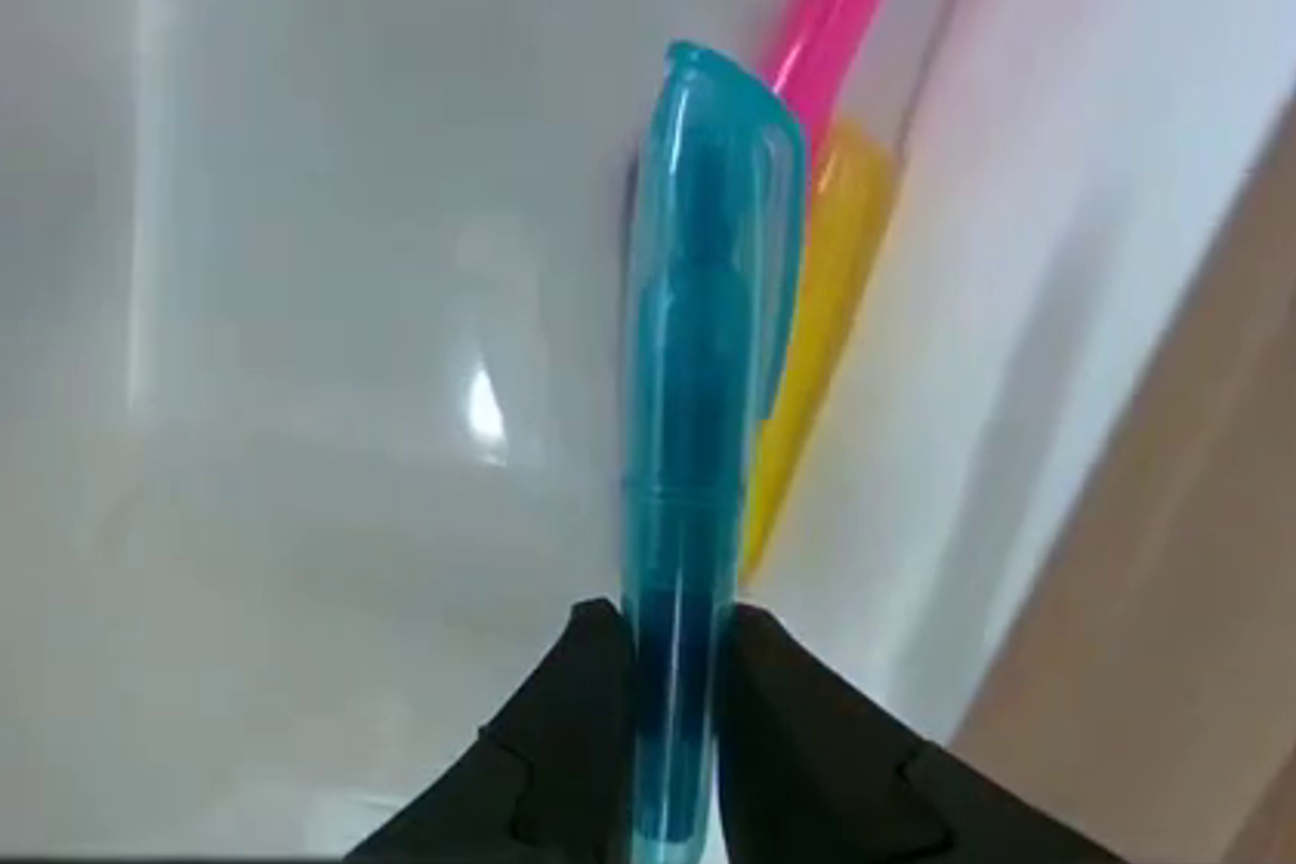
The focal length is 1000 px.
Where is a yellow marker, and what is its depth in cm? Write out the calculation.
Position in the image: (853, 186)
Edges: (777, 517), (865, 135)
Span in pixels = √((865 - 777)² + (517 - 135)²) = 392 px
Physical span ≈ 7.2 cm
Distance = focal length · physical span / span in pixels = 1000 · 7.2 / 392 = 18.4 cm
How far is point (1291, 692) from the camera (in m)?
0.197
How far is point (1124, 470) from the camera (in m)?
0.183
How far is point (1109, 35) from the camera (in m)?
0.153
